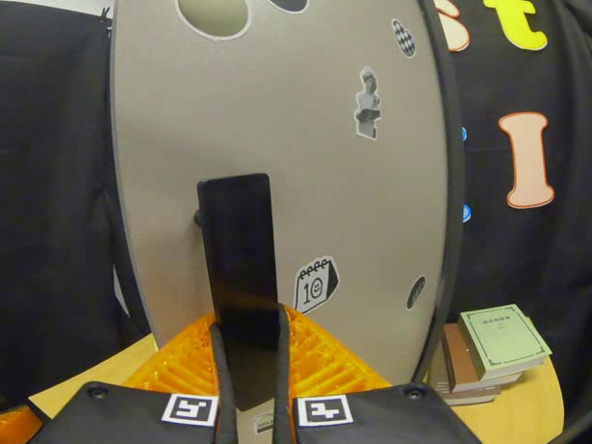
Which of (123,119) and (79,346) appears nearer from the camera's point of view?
(123,119)

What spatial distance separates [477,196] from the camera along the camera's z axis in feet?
2.564

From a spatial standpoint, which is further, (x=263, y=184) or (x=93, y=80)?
(x=93, y=80)

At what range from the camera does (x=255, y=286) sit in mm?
125

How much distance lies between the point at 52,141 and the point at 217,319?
0.801 m

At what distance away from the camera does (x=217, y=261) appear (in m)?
0.115

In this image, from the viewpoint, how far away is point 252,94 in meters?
0.146

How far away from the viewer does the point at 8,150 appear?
48.9 cm

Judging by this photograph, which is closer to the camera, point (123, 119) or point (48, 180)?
point (123, 119)

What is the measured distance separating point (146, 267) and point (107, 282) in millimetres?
856

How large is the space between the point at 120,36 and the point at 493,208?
0.952 metres

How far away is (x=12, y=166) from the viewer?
50.8 centimetres

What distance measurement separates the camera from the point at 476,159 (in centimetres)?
76.1

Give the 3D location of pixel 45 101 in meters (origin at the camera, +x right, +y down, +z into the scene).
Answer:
(-0.642, -0.335, 0.536)

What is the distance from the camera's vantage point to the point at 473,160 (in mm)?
764

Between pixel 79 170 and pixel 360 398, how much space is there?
0.869 metres

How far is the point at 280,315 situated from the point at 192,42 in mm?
154

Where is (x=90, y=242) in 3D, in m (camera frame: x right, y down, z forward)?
(-0.577, 0.084, 0.728)

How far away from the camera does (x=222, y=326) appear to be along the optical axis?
0.398 feet

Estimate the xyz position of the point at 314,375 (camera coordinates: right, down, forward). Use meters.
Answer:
(0.008, 0.060, 0.094)

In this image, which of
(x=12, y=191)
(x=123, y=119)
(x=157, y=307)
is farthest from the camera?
(x=12, y=191)

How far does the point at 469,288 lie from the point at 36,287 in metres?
1.264

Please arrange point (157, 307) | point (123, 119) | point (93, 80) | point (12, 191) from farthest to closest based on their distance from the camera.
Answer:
1. point (93, 80)
2. point (12, 191)
3. point (157, 307)
4. point (123, 119)
